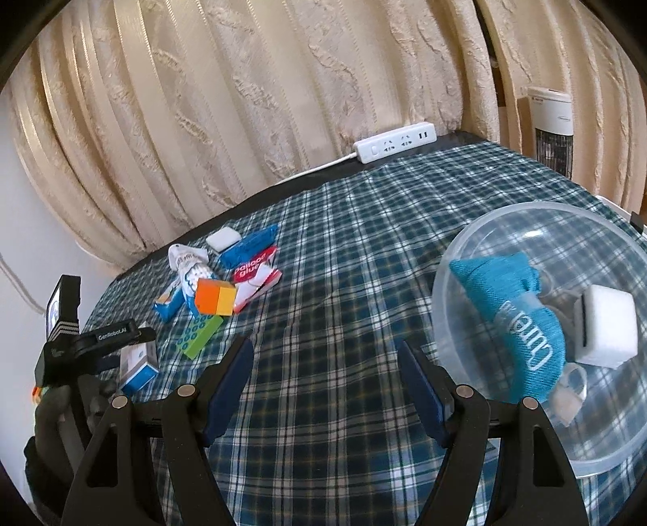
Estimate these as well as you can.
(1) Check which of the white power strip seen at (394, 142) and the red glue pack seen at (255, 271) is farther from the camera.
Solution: the white power strip
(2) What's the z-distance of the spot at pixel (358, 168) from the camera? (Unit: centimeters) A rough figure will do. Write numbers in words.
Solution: forty-six centimetres
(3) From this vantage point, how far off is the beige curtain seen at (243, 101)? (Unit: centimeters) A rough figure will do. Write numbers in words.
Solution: thirty-nine centimetres
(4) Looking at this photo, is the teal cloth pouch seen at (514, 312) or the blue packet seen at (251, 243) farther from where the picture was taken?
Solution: the blue packet
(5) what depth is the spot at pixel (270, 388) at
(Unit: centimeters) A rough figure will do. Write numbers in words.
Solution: eighteen centimetres
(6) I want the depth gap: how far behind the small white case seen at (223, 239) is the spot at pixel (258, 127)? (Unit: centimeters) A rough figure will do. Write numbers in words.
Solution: seven centimetres
